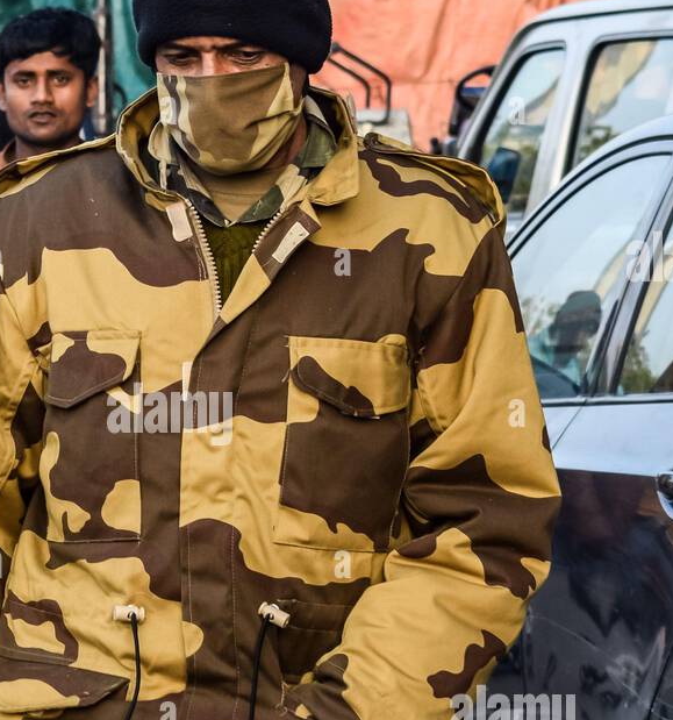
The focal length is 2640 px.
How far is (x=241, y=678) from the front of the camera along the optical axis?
117 inches

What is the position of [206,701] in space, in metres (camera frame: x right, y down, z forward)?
(-0.15, 0.39, 2.96)

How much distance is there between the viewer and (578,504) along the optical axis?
4.76 meters

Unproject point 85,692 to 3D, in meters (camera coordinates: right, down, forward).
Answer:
(-0.28, 0.37, 2.94)

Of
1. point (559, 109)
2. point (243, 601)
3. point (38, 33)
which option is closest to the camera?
point (243, 601)

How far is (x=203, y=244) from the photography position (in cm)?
304

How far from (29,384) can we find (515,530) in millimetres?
589

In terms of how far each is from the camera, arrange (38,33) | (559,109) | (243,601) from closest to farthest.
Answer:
(243,601) → (38,33) → (559,109)

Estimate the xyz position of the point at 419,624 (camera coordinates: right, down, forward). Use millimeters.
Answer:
(92, 295, 2947)

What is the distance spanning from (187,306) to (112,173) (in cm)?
21

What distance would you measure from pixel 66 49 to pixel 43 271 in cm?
281

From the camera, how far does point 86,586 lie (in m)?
2.99

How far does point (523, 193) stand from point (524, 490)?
588 cm

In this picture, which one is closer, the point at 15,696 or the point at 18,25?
the point at 15,696

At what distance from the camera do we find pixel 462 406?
3066mm

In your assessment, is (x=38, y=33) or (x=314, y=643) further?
(x=38, y=33)

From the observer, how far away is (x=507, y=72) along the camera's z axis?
9047 mm

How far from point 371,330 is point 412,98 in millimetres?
12594

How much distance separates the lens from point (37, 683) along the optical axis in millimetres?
2964

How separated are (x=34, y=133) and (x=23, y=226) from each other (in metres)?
2.70

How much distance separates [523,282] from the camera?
5.75m

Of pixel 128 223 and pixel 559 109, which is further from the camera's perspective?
pixel 559 109

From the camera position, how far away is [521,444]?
3.06 meters
